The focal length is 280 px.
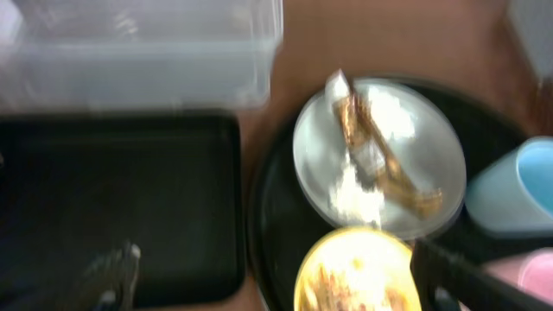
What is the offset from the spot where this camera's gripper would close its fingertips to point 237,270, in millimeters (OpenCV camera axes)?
(-37, 76, 172)

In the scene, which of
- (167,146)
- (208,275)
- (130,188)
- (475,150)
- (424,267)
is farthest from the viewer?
(475,150)

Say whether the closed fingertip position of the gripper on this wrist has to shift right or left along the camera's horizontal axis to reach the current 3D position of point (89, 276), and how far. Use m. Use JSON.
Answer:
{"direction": "left", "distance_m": 0.047}

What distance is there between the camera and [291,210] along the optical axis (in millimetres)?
297

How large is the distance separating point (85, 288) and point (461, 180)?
1.101 ft

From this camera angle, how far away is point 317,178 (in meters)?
0.310

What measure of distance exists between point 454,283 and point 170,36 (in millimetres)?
429

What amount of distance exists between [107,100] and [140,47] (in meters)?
0.094

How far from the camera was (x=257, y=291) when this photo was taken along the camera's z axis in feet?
0.863

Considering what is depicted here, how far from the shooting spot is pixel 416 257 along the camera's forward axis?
0.092 m

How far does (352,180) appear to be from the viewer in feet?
1.033

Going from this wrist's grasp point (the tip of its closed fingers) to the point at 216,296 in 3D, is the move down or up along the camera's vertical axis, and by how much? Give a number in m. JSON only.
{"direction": "down", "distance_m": 0.096}

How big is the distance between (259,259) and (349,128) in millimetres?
172

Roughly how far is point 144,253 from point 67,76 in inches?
7.30

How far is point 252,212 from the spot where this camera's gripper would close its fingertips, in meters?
0.194

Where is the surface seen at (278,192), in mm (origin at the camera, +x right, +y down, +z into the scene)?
(2, 39, 304)

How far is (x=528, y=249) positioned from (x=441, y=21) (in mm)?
363

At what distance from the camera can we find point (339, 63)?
400 millimetres

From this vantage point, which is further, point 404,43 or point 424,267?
point 404,43

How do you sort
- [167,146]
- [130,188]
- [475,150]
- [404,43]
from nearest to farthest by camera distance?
[130,188] < [167,146] < [475,150] < [404,43]

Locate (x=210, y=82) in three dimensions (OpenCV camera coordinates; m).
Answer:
(-0.072, -0.079, 0.301)

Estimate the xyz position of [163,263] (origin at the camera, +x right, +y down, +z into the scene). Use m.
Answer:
(-0.107, 0.102, 0.265)

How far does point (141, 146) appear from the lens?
31.4 centimetres

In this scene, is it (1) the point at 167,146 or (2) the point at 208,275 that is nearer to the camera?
(2) the point at 208,275

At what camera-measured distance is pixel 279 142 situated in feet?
1.048

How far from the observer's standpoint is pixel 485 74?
41.4cm
